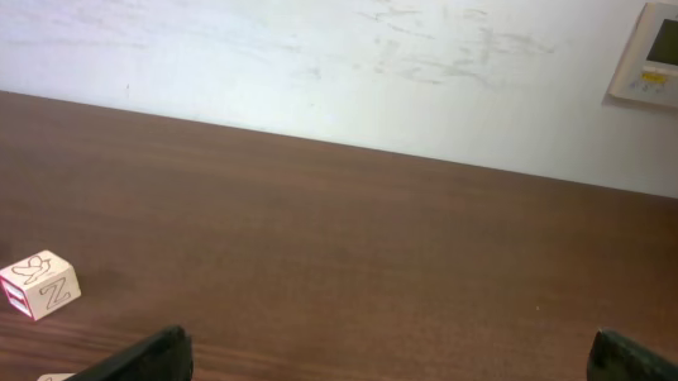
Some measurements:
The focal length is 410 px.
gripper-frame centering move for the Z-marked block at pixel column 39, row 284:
23.1 cm to the left; 9.2 cm down
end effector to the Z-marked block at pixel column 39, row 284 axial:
14.7 cm
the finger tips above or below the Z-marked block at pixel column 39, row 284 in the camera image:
below
